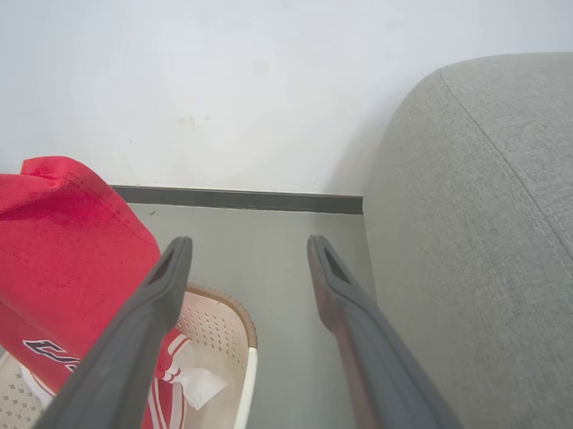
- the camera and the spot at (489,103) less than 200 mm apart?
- No.
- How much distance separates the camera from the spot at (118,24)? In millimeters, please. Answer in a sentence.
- Measured from the camera, the spot at (118,24) is 428 mm away.
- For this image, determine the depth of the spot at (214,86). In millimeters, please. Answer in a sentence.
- Along the camera's viewing axis, the spot at (214,86) is 479 mm out.
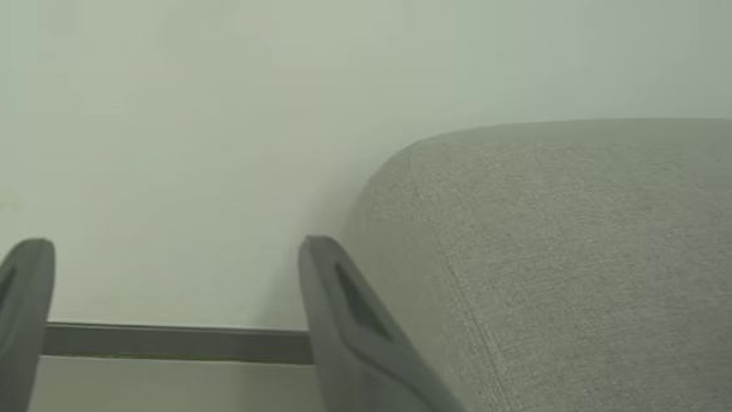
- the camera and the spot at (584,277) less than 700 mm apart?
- Yes.
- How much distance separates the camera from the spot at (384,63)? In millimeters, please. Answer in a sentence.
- Measured from the camera, the spot at (384,63) is 534 mm away.
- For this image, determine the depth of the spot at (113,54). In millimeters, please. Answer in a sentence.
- Along the camera's viewing axis, the spot at (113,54) is 499 mm out.
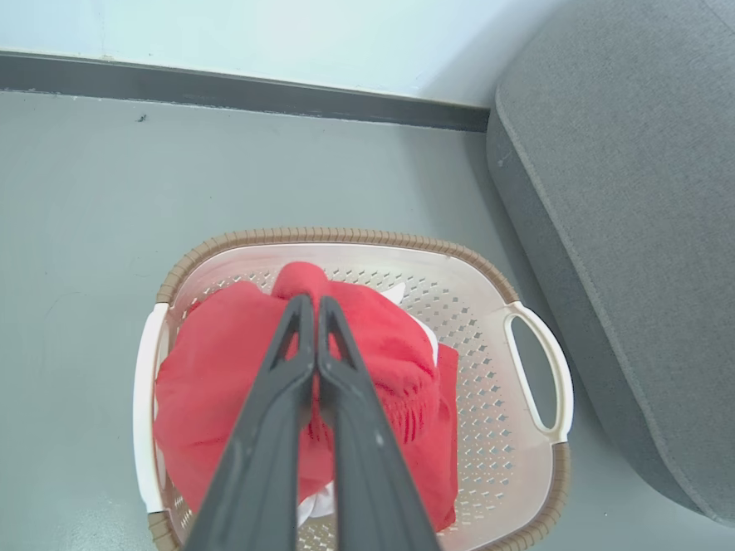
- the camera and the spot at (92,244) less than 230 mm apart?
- No.
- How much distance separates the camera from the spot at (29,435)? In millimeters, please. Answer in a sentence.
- Measured from the camera, the spot at (29,435) is 291 mm away.
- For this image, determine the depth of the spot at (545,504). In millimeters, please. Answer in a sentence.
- Along the camera's viewing axis, the spot at (545,504) is 298 mm out.
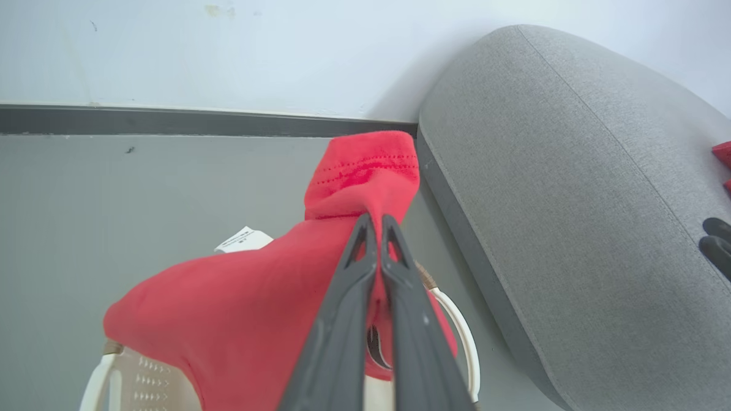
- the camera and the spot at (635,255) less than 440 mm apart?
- Yes.
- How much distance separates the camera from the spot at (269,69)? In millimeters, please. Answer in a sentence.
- Measured from the camera, the spot at (269,69) is 438 mm away.
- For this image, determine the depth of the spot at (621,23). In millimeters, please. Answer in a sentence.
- Along the camera's viewing axis, the spot at (621,23) is 550 mm out.
